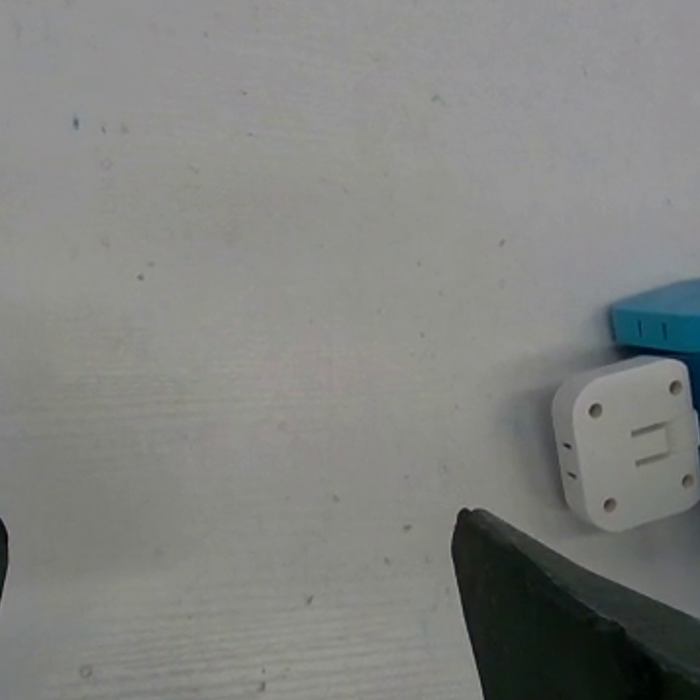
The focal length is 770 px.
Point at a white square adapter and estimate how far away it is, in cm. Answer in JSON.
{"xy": [632, 440], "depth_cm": 30.2}
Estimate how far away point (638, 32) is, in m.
0.38
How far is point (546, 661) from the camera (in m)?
0.10
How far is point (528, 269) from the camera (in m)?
0.34
